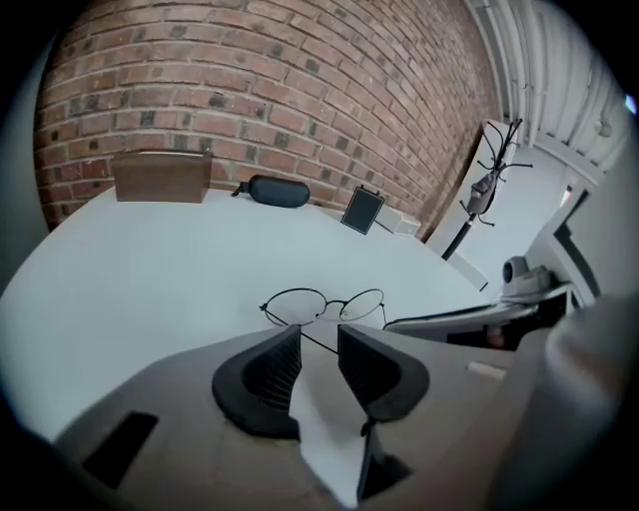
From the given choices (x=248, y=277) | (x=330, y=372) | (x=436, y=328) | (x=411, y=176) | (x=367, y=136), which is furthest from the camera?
(x=411, y=176)

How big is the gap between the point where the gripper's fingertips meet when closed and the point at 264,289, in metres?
0.093

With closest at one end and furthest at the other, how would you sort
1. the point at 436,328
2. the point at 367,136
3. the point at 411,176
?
the point at 436,328 < the point at 367,136 < the point at 411,176

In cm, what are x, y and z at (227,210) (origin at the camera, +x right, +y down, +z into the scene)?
(-19.2, -8.8, 27.9)

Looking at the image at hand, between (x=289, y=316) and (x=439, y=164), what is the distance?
1150mm

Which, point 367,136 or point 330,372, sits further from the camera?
point 367,136

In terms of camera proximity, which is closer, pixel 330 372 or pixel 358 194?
pixel 330 372

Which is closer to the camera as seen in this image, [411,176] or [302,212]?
[302,212]

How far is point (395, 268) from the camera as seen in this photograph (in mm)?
336

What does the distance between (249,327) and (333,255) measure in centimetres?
19.8

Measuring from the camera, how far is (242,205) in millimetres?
320

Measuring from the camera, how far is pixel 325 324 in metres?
0.160

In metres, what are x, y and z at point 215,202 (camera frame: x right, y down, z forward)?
(-0.234, -0.112, 0.289)

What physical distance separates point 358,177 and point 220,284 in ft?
1.909

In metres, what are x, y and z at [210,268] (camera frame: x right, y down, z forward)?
(-0.132, 0.020, 0.158)

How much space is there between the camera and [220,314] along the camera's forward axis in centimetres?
12.4

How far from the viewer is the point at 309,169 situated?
444 millimetres

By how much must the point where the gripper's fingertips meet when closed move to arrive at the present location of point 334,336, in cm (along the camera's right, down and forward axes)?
(0.9, 3.9, 4.2)

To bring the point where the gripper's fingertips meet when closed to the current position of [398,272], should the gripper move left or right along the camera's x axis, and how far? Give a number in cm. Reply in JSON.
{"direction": "right", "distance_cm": 17.7}

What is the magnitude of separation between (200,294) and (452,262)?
1.412m

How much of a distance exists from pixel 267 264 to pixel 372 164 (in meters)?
0.573

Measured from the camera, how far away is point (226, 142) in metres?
0.294

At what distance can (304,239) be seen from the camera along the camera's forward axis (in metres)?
0.295

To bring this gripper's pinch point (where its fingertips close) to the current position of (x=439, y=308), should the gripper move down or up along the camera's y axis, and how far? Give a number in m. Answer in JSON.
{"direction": "down", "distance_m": 0.072}

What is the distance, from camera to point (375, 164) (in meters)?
0.539

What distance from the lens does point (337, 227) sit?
0.416m

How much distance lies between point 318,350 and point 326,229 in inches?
11.45
